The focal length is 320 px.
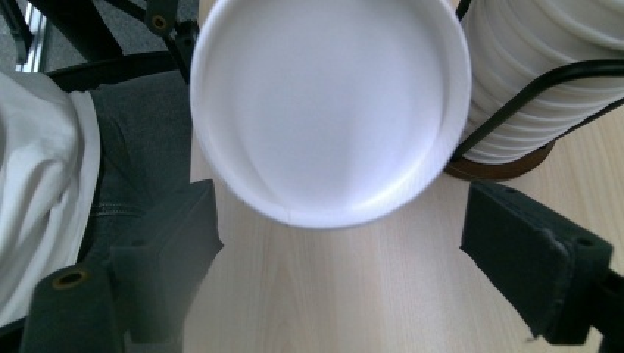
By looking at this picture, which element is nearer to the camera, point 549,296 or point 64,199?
point 549,296

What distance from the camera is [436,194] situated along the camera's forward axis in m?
0.239

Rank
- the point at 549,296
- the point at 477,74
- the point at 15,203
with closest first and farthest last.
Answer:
the point at 549,296
the point at 477,74
the point at 15,203

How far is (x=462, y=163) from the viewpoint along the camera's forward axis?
0.230 meters

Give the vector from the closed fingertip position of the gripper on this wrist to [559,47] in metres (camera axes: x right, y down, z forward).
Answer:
(0.089, -0.057, 0.013)

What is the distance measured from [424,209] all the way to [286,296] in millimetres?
119

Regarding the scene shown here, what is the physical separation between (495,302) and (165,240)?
0.752 ft

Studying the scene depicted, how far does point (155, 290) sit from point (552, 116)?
0.621 feet

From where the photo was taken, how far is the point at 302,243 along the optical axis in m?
0.237

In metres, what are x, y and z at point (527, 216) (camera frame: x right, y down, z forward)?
(0.051, 0.010, 0.075)

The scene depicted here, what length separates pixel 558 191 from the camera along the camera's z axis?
0.764 feet

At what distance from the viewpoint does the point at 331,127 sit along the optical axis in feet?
0.279

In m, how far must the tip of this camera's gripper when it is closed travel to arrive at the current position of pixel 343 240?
0.130

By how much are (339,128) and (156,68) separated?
0.448m

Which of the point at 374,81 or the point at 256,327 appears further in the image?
the point at 256,327

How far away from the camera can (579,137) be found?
242 mm

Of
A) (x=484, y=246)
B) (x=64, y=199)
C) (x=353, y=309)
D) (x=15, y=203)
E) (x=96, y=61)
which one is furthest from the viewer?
(x=96, y=61)

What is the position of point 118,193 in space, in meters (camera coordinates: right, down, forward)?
(-0.195, 0.018, 0.322)

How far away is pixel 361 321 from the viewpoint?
0.221 metres

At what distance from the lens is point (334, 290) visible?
0.227 m

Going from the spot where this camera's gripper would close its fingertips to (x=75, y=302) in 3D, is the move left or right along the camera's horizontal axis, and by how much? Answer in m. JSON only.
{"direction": "left", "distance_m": 0.050}

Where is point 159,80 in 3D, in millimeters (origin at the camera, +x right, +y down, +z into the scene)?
(-175, -110, 366)

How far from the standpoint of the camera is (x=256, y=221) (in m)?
0.243

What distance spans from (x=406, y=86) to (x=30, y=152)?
32.1 centimetres

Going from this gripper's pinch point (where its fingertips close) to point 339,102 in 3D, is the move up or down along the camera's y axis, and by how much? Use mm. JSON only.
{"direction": "up", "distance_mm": 26}

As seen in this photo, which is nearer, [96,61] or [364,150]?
[364,150]

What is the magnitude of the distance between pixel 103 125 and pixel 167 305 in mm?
340
